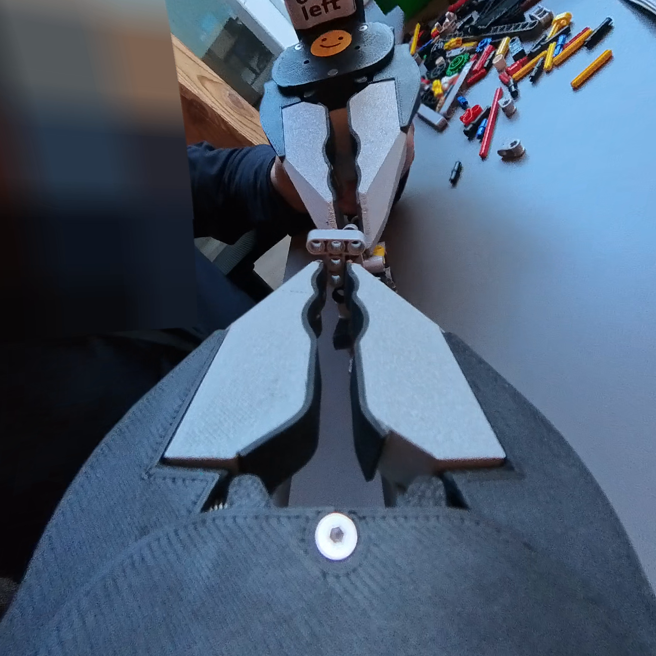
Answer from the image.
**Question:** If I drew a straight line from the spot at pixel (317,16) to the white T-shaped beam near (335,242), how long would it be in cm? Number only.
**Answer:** 16.6

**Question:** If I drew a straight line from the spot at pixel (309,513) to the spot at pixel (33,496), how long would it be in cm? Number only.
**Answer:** 30.7

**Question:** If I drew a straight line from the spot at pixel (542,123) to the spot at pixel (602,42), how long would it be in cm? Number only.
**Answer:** 5.7

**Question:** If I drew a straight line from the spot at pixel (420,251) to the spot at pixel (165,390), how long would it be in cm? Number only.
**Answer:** 20.1

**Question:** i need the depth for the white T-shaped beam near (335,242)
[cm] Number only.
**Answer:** 13.4

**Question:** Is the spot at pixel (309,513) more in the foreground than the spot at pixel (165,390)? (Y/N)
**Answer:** Y

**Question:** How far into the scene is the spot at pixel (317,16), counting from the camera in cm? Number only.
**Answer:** 19.3

